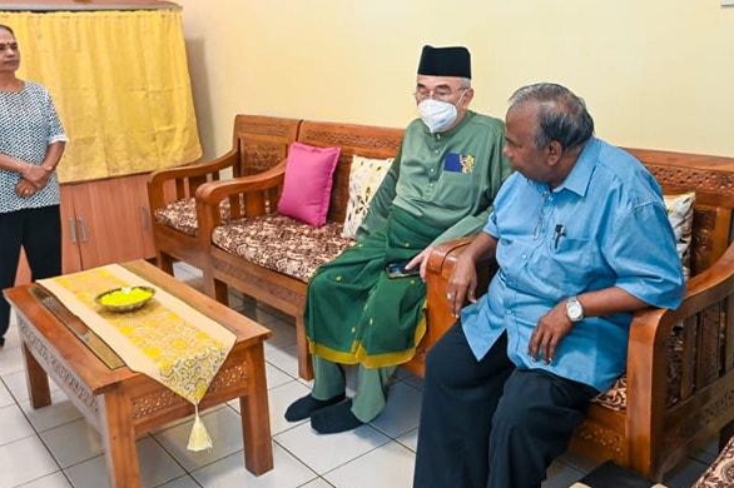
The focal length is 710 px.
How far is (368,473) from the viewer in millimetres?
2200

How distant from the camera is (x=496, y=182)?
2374 millimetres

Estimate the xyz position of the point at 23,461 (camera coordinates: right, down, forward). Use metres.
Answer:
(-1.11, 0.70, 2.36)

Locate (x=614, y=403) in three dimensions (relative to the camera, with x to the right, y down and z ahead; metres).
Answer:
(0.59, 0.38, 1.72)

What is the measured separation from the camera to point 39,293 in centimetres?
255

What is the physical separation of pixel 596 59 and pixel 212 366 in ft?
5.19

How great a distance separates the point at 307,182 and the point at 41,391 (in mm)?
1365

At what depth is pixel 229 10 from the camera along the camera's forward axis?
4.08 meters

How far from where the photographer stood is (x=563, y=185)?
1.70 meters

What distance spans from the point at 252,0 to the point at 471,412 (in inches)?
113

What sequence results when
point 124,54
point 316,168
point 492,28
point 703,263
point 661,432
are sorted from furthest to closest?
point 124,54 → point 316,168 → point 492,28 → point 703,263 → point 661,432

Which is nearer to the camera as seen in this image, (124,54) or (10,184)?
(10,184)

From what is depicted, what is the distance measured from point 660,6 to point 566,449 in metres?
1.37

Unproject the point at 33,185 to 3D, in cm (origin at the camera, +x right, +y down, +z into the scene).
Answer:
(-143, -25, 302)

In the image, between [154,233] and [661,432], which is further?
[154,233]

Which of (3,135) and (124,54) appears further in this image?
(124,54)

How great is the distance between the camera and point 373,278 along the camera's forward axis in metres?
2.41

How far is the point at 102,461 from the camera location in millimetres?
2337

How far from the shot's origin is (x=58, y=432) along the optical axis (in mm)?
2514

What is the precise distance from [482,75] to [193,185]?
1898 millimetres

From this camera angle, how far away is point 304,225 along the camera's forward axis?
128 inches

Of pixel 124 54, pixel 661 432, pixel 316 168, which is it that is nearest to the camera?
pixel 661 432

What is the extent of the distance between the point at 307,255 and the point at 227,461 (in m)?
0.83
